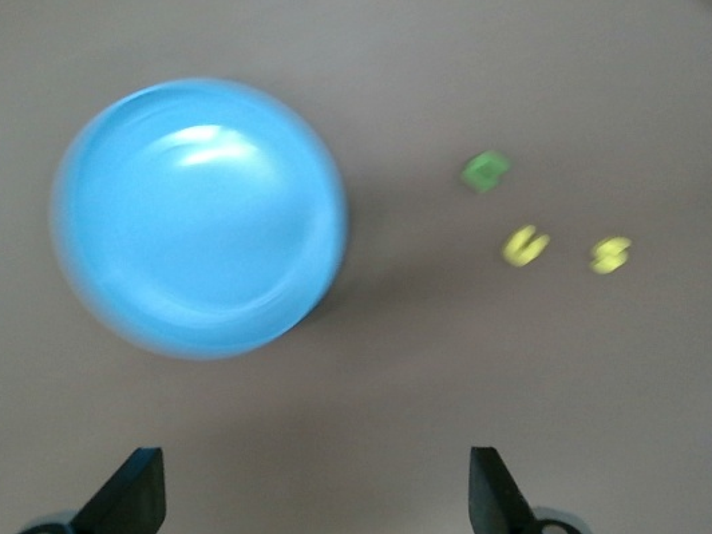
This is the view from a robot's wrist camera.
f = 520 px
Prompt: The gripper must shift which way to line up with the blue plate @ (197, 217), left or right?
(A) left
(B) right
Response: A

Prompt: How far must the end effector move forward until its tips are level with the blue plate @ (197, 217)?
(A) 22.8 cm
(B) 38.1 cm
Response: A

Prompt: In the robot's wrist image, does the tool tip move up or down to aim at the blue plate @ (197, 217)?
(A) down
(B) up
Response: B

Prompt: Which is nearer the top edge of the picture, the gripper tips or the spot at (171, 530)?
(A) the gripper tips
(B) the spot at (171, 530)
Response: A

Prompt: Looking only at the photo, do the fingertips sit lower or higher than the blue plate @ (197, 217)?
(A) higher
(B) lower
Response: B

